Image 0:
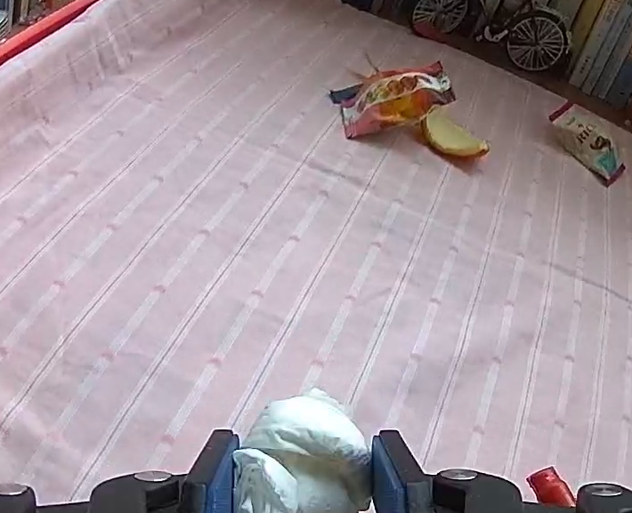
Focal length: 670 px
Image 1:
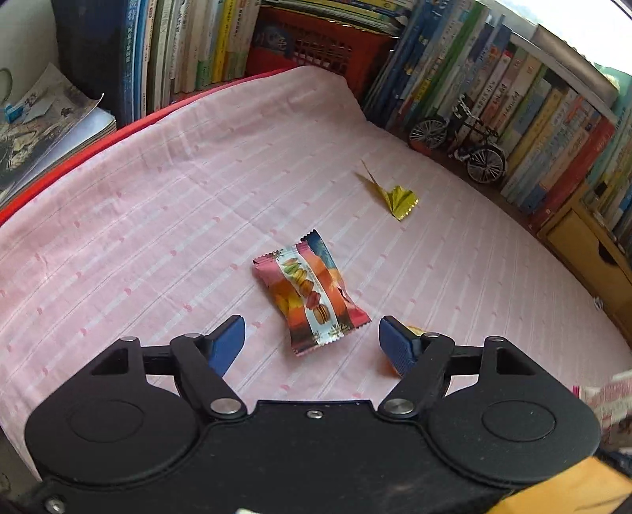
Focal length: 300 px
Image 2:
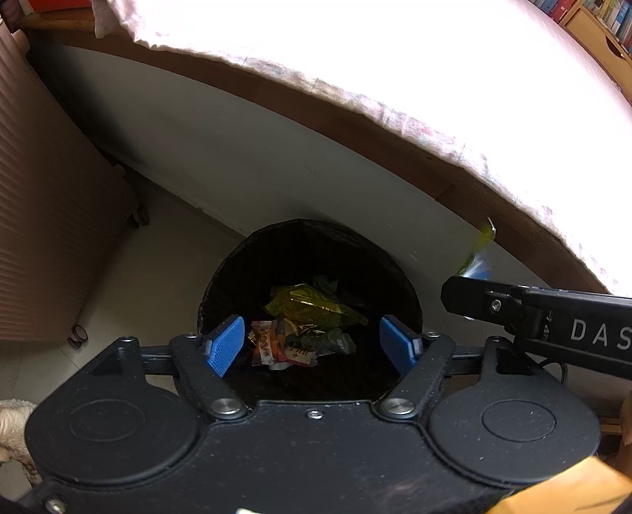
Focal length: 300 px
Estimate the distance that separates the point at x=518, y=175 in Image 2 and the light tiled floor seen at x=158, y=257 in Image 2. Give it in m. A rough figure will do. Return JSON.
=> {"value_m": 0.79}
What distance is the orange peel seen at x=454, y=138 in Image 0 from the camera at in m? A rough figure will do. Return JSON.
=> {"value_m": 0.48}
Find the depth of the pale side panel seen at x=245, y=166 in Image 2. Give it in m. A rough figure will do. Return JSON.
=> {"value_m": 0.37}
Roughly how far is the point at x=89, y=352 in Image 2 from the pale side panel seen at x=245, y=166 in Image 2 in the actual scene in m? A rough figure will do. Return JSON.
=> {"value_m": 0.72}
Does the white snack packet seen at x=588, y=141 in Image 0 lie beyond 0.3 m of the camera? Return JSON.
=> {"value": true}
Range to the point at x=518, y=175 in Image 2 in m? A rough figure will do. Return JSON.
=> {"value_m": 0.14}
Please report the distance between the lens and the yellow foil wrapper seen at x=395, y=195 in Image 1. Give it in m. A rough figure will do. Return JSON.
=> {"value_m": 0.30}
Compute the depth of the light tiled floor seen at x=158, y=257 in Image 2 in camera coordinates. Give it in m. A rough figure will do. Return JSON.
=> {"value_m": 0.71}
